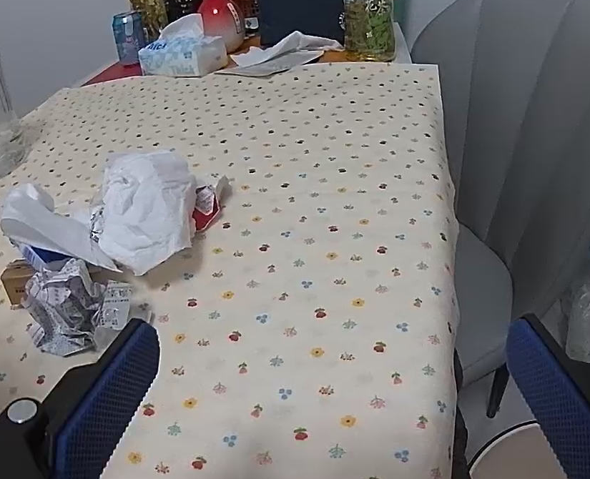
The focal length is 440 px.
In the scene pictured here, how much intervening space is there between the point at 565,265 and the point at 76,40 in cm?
142.2

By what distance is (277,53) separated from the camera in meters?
0.725

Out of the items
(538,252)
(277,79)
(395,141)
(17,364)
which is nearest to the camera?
(17,364)

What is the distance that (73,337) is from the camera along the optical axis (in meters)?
0.260

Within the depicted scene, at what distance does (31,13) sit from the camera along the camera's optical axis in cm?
113.5

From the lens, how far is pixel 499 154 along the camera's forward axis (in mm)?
681

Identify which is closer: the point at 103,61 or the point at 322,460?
the point at 322,460

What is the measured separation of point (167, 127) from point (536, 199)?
1.788 ft

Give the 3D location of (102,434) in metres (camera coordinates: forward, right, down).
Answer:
(0.082, -0.042, 0.043)

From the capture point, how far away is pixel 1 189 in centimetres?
47.1

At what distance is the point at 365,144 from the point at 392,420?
0.310 m

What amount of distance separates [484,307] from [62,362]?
57.8 cm

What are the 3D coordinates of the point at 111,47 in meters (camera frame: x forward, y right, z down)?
(1.171, -0.573, -0.568)

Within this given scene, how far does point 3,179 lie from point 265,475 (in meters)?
0.510

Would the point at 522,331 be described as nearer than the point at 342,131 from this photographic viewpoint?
Yes

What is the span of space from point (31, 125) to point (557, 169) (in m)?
0.834

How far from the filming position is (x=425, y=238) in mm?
329

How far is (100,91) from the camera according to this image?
712 millimetres

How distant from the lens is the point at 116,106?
2.071 ft

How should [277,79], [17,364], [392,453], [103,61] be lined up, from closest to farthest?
[392,453] → [17,364] → [277,79] → [103,61]

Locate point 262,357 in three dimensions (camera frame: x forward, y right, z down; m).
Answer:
(0.261, -0.021, 0.072)

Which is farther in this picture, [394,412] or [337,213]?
[337,213]

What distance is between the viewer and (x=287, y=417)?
228 mm
